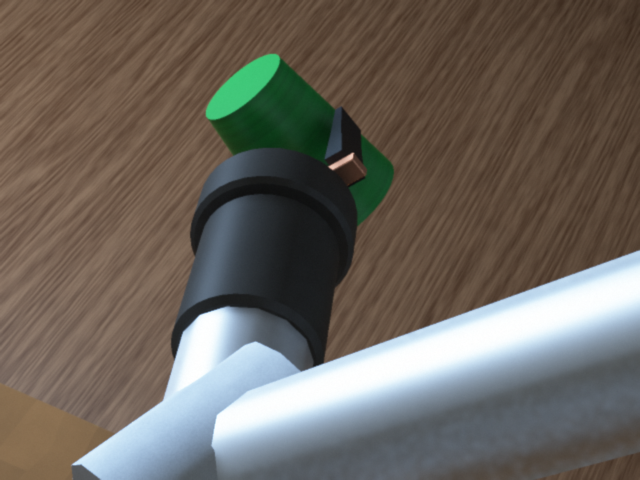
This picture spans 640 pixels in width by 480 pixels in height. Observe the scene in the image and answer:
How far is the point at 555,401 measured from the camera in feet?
1.148

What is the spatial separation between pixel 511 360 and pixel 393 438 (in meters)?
0.049

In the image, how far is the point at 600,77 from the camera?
2675 mm

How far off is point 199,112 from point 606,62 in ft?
3.055

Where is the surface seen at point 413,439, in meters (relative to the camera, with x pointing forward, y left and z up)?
(0.376, -0.030, -0.063)

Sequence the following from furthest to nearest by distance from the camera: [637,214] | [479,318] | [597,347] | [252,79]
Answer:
[637,214] > [252,79] > [479,318] > [597,347]

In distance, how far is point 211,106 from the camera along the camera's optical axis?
0.632m

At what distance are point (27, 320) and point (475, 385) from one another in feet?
6.455

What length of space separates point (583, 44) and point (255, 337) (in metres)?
2.416

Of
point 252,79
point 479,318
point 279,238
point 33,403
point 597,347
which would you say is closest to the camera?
point 597,347

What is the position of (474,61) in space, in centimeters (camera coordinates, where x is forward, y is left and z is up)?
(272.6, -35.4, 40.9)

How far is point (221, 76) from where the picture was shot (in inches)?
106.84

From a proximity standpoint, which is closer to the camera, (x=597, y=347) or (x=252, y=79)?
(x=597, y=347)

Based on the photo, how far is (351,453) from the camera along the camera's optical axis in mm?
389

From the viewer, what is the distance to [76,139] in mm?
2580

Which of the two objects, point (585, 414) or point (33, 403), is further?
point (33, 403)

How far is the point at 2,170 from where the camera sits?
2.519 m

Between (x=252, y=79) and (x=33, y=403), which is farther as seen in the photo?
(x=33, y=403)

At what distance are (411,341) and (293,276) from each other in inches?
4.98

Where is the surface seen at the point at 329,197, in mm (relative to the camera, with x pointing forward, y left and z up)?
(556, -4, 20)

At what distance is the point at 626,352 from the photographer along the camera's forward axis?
0.336 metres

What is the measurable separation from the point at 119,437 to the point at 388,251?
190.6cm

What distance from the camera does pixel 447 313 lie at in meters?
2.219
